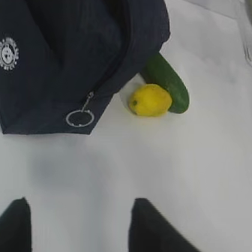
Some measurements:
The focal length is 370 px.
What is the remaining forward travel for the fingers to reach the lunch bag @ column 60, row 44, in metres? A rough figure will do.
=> 0.24 m
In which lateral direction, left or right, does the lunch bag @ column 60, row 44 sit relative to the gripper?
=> left
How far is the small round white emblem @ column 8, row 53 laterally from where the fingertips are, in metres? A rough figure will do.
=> left: 0.08 m
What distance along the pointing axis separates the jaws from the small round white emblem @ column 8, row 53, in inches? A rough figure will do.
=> 12 in
